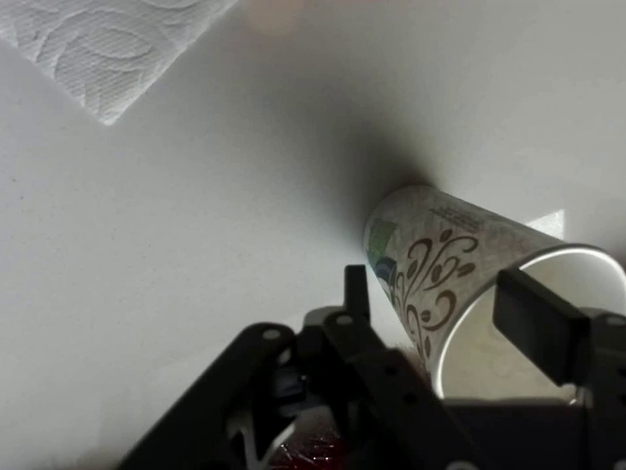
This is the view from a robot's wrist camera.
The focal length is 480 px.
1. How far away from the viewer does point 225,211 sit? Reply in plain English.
Somewhere near 9.3 inches.
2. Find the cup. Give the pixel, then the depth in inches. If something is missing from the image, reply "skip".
443,258, 7.6 inches
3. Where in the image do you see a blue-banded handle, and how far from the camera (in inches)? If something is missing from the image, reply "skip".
skip
